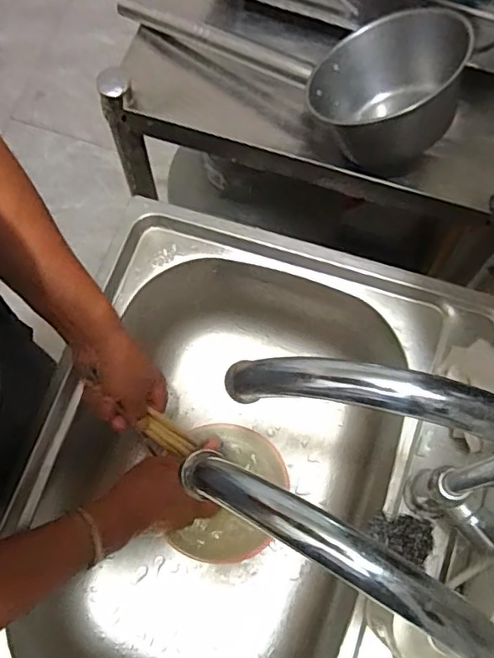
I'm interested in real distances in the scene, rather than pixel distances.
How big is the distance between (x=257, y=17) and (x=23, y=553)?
65.3 centimetres

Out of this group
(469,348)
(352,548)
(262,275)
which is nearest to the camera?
(352,548)

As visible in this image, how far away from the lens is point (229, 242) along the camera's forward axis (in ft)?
1.954

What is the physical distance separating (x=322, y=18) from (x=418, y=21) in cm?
11.7

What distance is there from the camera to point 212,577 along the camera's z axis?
59.7 cm

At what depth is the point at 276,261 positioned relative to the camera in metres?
0.590

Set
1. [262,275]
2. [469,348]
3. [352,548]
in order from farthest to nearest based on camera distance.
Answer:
[262,275] → [469,348] → [352,548]

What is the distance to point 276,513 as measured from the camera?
0.604ft

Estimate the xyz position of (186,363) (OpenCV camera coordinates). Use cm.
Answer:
(-7.6, 5.7, 68.7)

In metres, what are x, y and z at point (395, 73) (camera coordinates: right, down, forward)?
(0.161, -0.260, 0.641)

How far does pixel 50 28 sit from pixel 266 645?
75.24 inches

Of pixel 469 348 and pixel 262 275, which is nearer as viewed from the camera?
pixel 469 348

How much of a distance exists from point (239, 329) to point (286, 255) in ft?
0.484

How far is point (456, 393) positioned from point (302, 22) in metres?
0.610

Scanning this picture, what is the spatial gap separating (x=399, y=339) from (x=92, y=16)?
164.0 cm

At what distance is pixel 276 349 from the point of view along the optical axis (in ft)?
2.290

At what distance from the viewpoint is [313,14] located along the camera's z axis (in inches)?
26.59

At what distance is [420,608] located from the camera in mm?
165

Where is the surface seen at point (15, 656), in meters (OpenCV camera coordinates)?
(-0.211, 0.306, 0.439)

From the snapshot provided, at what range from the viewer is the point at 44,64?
180.2cm

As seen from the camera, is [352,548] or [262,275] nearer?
[352,548]

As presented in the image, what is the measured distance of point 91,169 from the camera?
1.622m
